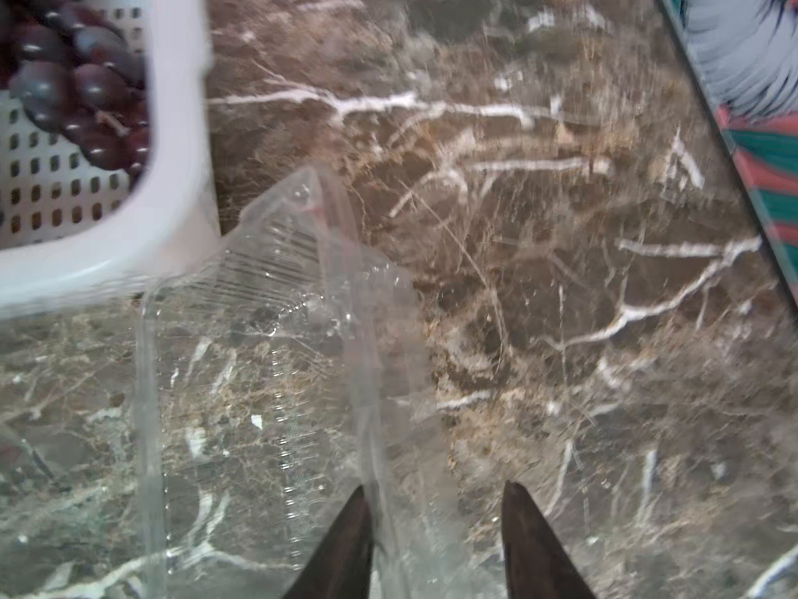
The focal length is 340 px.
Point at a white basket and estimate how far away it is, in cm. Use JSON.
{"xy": [87, 240], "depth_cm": 9.2}
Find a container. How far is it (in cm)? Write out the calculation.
Position in the image: (286, 406)
Edge pixels: (138, 395), (428, 379)
Size in pixels = sqrt((428 - 138)^2 + (395 - 379)^2) = 290 px
Physical size: about 15.6 cm
Distance from the camera = focal length * physical size / size in pixels = 340 * 15.6 / 290 = 18.3 cm
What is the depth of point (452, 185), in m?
0.23
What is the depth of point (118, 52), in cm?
17.0
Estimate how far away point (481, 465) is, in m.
0.19
